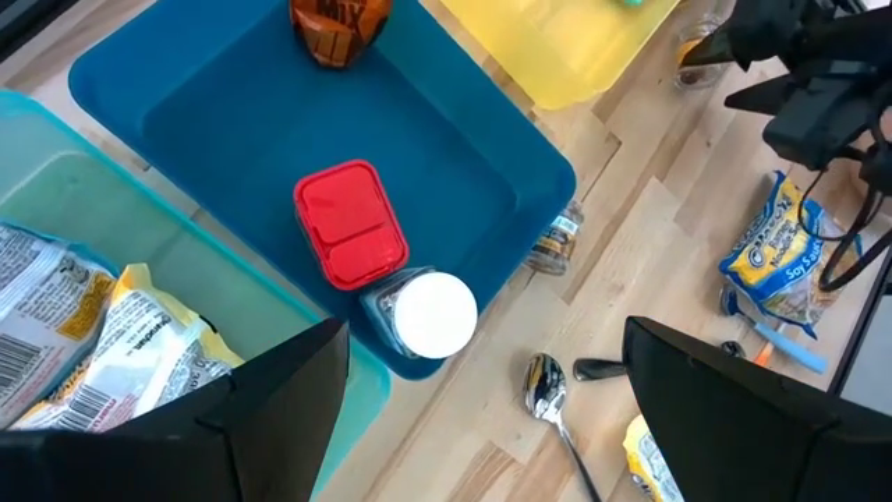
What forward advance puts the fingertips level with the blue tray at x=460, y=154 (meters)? 0.270
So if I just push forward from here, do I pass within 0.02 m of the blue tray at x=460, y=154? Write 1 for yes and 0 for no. 1
